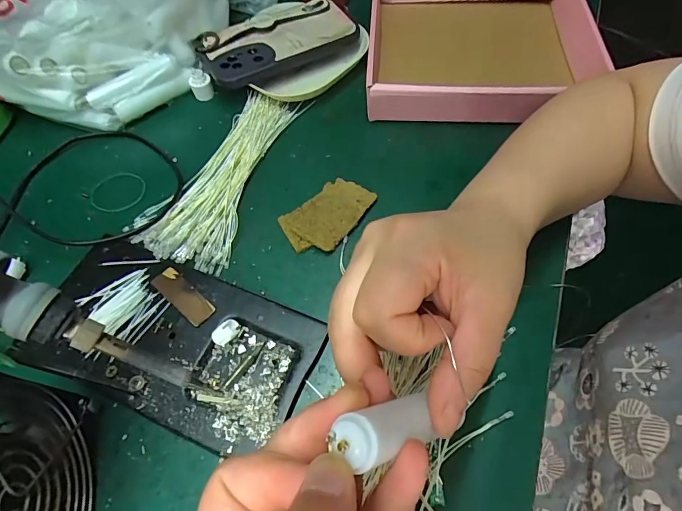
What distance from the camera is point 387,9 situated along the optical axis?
19.63 inches

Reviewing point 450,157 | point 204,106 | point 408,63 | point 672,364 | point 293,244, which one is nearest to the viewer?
point 672,364

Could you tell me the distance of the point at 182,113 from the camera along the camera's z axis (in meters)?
0.411

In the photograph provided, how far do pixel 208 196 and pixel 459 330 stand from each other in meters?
0.260

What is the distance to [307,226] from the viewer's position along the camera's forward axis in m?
0.318

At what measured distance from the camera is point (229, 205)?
1.096 feet

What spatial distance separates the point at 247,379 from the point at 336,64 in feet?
1.098

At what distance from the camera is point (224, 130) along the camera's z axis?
38.8 cm

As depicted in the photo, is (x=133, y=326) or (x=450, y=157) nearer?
(x=133, y=326)

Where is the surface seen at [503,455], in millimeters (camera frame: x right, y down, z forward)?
(98, 121, 239)

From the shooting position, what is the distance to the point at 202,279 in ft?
0.979

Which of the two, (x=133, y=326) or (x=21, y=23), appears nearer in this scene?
(x=133, y=326)

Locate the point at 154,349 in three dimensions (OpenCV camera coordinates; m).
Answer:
(-0.128, 0.064, 0.273)

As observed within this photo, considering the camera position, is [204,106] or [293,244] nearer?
[293,244]

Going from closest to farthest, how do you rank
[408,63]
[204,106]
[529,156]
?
1. [529,156]
2. [204,106]
3. [408,63]

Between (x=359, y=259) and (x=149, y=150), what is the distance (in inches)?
11.88

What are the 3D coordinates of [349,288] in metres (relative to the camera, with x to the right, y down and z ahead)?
(0.004, 0.014, 0.167)

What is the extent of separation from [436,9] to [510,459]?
49.7cm

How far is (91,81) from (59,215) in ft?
0.428

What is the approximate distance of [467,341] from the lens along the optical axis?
15.5cm

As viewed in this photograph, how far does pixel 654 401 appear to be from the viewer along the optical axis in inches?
7.87

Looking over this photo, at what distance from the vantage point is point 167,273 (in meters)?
0.295

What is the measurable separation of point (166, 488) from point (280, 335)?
4.45 inches
